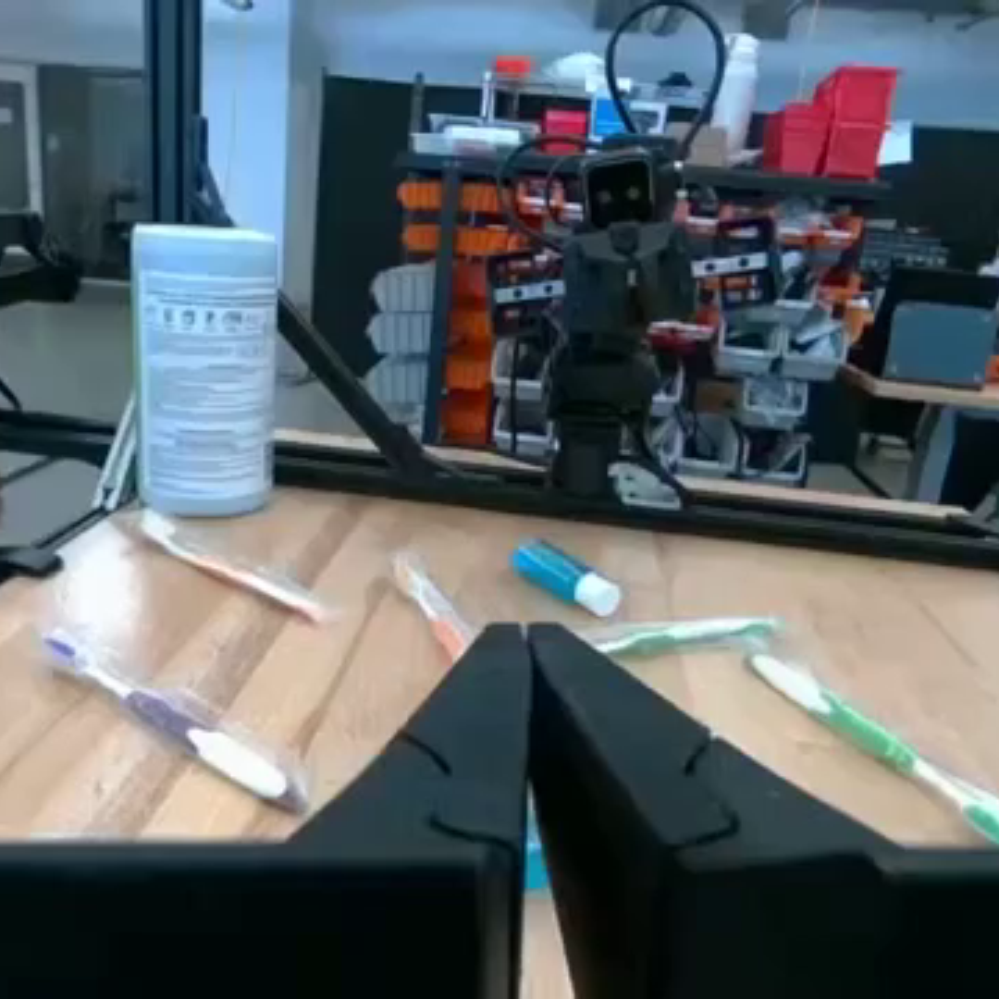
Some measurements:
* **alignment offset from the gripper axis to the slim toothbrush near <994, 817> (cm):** right 23.9, down 21.4
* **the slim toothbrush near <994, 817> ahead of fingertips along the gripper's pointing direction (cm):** 23.0
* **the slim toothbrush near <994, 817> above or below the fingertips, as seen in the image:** below
